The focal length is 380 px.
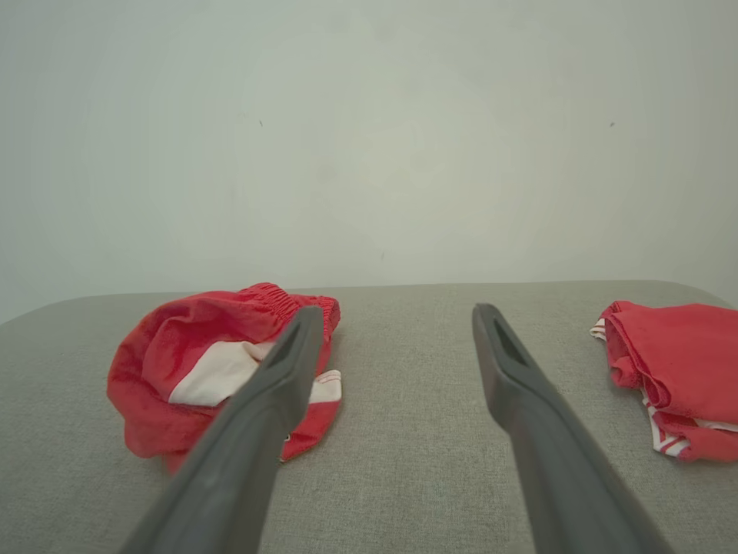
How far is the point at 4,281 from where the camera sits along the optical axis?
95.6cm

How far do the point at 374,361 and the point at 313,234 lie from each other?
422 millimetres

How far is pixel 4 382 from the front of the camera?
413 mm

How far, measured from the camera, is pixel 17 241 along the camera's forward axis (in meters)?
0.91

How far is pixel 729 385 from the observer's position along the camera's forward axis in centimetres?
22.7

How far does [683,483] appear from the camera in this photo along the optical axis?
201 millimetres

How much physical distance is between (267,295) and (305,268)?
1.442ft

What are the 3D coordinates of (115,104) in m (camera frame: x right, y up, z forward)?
(-0.451, 0.308, 0.737)

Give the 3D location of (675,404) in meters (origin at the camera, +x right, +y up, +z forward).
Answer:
(0.202, -0.083, 0.220)

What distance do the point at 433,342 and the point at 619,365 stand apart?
0.17 meters

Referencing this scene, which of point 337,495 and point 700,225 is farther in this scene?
point 700,225

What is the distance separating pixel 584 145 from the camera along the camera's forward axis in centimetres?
57.4

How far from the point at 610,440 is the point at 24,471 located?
43.8 cm

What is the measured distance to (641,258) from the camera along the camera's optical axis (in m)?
0.60

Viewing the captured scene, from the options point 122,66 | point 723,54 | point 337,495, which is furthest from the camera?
point 122,66

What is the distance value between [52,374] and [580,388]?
0.52m

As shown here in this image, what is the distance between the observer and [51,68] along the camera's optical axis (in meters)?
0.74

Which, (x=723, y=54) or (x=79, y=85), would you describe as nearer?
(x=723, y=54)

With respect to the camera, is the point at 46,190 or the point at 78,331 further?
the point at 46,190

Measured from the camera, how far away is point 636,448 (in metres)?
0.23

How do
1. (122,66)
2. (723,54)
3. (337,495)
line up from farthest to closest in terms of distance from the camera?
(122,66) > (723,54) > (337,495)

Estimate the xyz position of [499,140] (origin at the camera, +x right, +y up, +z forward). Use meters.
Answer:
(0.210, 0.219, 0.602)

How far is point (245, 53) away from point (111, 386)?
1.942 feet
